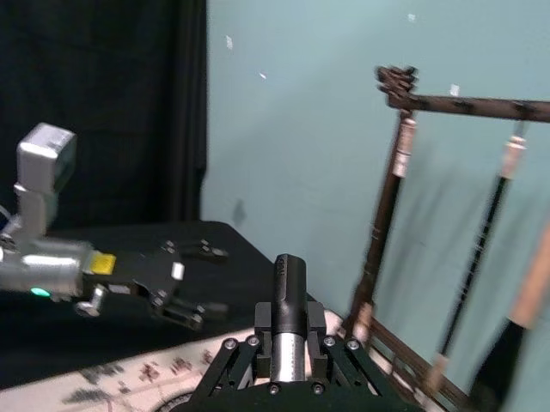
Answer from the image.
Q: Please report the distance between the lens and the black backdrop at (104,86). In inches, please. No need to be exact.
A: 34 in.
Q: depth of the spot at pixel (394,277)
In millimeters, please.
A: 444 mm.
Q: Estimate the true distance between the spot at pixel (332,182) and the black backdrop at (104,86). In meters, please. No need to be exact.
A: 0.70 m.
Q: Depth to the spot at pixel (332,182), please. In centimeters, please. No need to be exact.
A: 52 cm.
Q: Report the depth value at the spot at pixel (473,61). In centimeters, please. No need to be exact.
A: 35 cm.
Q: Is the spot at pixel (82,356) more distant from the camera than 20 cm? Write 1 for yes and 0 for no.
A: 1
